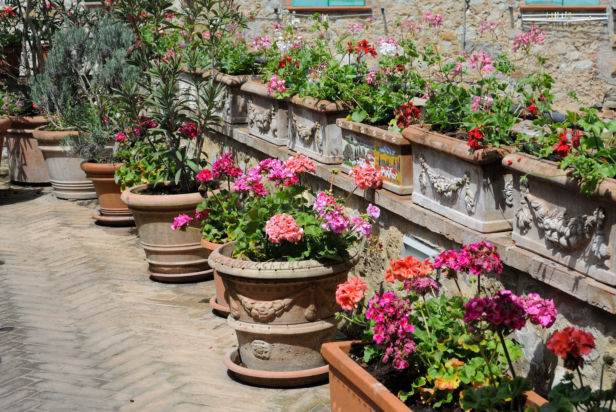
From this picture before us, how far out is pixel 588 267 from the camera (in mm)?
2227

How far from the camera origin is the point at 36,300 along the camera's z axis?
4.68 meters

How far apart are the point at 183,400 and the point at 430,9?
9.20 metres

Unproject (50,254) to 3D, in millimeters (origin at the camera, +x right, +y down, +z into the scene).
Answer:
(-2434, 457, 5750)

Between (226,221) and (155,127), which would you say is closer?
(226,221)

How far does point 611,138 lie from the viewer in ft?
7.40

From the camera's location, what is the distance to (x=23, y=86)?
8484 millimetres

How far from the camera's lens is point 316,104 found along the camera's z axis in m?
4.11

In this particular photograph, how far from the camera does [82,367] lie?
3639 millimetres

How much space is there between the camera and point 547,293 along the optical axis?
2445 millimetres

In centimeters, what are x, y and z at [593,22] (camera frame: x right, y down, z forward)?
(426, -275, 910)

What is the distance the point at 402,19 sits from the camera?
36.2 ft

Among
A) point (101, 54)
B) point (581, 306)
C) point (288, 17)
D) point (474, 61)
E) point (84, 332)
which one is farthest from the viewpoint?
point (101, 54)

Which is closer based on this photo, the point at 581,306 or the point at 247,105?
the point at 581,306

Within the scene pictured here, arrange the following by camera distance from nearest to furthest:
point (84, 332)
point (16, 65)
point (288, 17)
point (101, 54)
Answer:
point (84, 332), point (288, 17), point (101, 54), point (16, 65)

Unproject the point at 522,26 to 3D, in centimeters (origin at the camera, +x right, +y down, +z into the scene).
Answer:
(346, -290, 984)

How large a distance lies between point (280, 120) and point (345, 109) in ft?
3.15

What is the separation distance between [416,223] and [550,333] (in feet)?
3.25

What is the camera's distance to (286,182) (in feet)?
11.5

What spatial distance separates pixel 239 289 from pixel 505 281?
1397 mm

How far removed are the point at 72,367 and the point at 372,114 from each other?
7.83ft

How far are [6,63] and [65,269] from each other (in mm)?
4412

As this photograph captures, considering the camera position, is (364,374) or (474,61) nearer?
(364,374)
